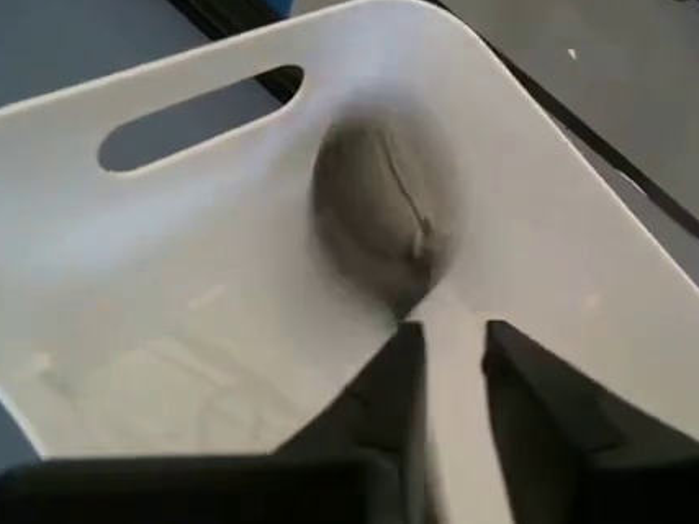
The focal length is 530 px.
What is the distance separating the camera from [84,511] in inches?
1.48

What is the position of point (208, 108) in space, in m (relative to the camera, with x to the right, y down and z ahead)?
(-0.055, -0.061, 0.218)

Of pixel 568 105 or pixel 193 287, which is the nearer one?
pixel 193 287

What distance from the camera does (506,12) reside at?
1.751 meters

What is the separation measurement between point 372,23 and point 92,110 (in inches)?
3.12

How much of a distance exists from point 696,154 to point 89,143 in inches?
79.97

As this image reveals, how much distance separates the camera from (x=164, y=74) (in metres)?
0.124

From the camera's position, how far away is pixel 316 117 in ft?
0.563

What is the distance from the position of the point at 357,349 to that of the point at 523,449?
108 mm

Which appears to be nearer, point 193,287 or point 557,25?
point 193,287

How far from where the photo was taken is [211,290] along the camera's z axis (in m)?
0.174

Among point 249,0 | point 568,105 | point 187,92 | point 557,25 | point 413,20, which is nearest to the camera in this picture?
point 187,92

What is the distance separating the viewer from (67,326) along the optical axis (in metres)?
0.151

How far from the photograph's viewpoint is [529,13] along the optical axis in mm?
1784

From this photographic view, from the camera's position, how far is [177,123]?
21.2 cm

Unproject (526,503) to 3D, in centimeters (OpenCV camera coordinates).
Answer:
(2.7, 3.7, 7.9)

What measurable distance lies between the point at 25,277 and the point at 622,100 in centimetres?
194.6

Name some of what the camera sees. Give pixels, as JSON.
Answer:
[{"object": "light silver spoon", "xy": [385, 216]}]
